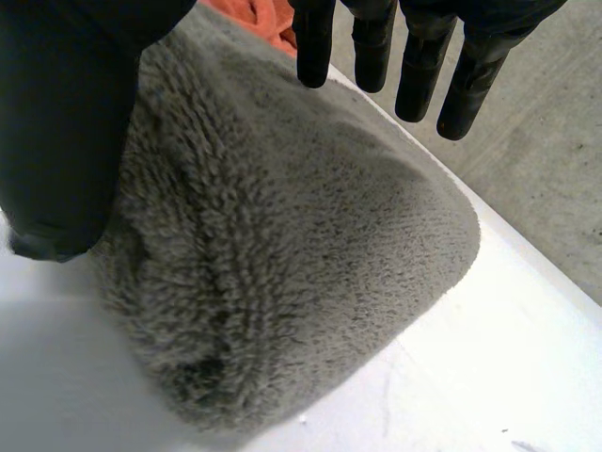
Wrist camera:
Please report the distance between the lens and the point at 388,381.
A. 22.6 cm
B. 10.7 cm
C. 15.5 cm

C.

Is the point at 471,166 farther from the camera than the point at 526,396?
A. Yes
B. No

A.

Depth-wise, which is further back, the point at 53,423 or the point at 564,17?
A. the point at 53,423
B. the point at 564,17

B.

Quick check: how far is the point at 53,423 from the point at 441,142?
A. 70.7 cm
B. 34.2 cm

A.

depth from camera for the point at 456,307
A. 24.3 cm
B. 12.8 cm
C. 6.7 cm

A.

